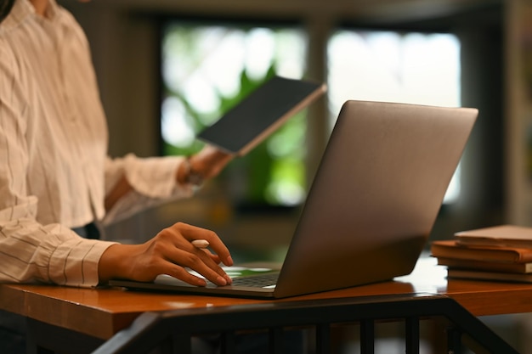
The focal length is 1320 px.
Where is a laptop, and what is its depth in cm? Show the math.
Pixel: (360, 202)
Opposite edges: (136, 289), (475, 110)
Apparent size = √((475 - 136)² + (289 - 110)²) = 383 px
True size ≈ 42.0 cm
Depth = focal length · true size / apparent size = 1320 · 42.0 / 383 = 144.8 cm
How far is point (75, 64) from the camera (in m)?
1.968
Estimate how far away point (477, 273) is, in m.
1.573
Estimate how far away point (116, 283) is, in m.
1.491
